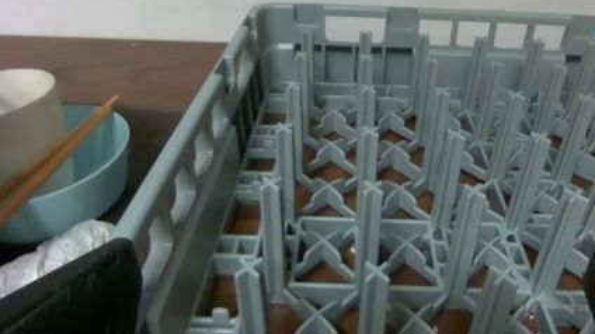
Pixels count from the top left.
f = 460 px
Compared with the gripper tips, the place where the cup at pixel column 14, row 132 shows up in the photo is higher.
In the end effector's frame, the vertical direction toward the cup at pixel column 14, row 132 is down.
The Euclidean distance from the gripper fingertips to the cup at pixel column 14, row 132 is 0.281 m.
